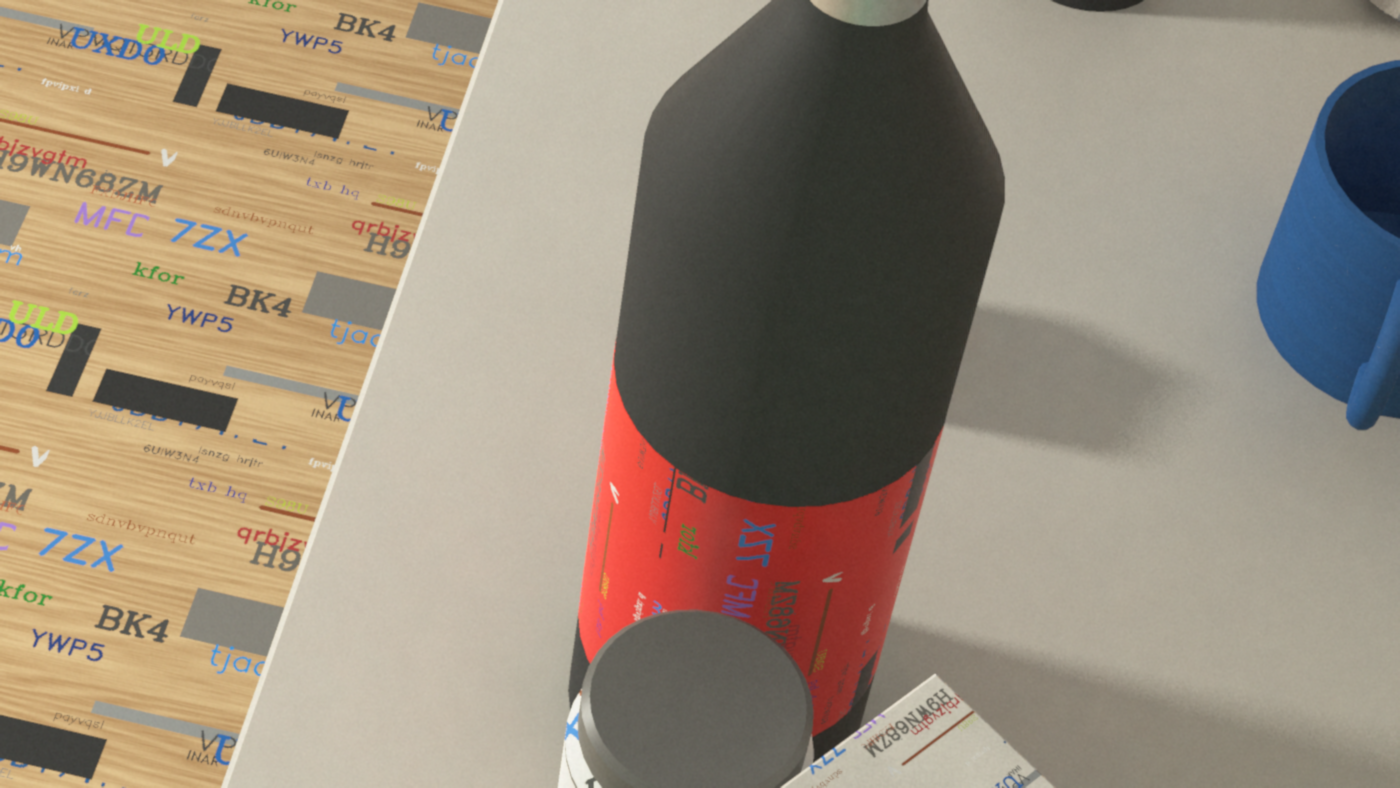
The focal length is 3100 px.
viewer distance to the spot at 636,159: 1.055m.
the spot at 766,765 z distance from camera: 0.750m.
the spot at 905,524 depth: 0.812m.
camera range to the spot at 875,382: 0.741m.
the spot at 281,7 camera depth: 1.943m.
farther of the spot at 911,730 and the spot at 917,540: The spot at 917,540.
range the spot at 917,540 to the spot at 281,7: 1.070m.
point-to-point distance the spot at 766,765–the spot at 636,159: 0.352m.
